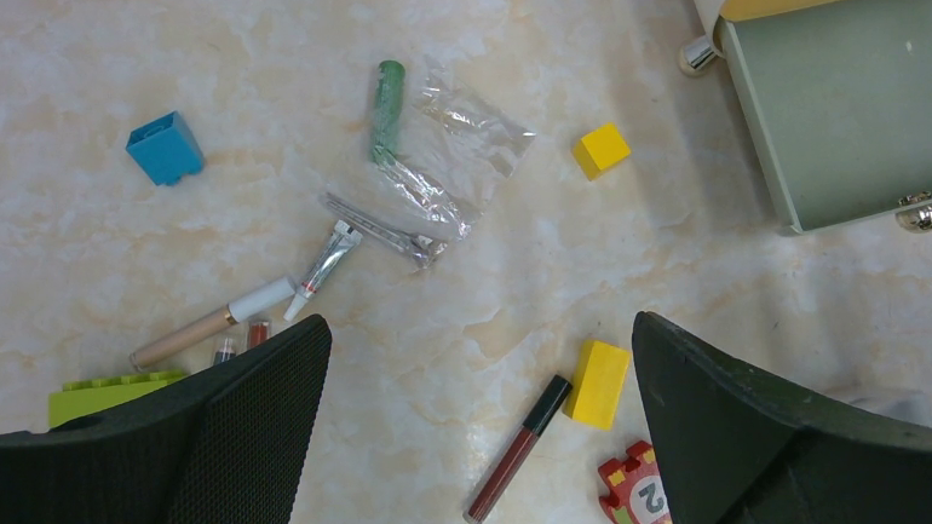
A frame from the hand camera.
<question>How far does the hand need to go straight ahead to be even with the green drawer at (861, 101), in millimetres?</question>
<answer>255 mm</answer>
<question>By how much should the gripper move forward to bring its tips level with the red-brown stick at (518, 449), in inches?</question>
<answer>1.4 in</answer>
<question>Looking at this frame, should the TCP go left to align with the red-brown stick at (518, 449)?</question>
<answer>No</answer>
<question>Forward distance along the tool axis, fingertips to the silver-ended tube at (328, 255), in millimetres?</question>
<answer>134 mm</answer>
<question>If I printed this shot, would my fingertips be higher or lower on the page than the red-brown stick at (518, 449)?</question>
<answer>Higher</answer>
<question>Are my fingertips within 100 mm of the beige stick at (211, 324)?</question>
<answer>No</answer>
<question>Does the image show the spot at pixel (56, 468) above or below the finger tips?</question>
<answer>Below</answer>
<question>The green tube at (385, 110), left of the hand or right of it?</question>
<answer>Left</answer>
